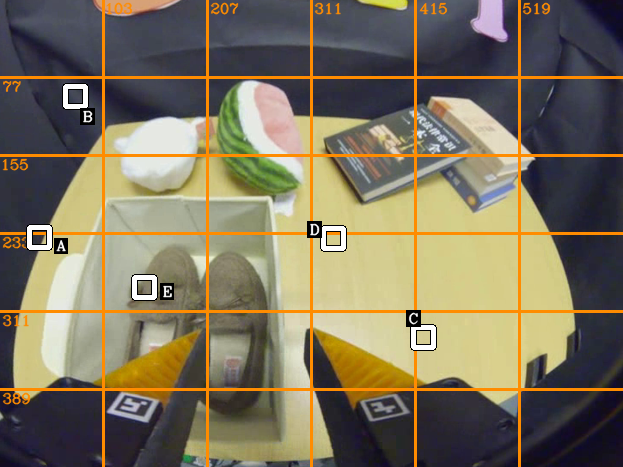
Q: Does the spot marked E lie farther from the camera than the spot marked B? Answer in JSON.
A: {"answer": false}
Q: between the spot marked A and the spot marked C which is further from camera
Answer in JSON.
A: {"answer": "spot marked A"}
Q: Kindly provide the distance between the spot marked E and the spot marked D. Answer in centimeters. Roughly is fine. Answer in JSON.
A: {"answer_cm": 30}
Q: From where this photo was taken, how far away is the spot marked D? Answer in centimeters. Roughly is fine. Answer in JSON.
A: {"answer_cm": 45}
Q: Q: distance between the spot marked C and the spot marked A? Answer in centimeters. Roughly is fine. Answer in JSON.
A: {"answer_cm": 114}
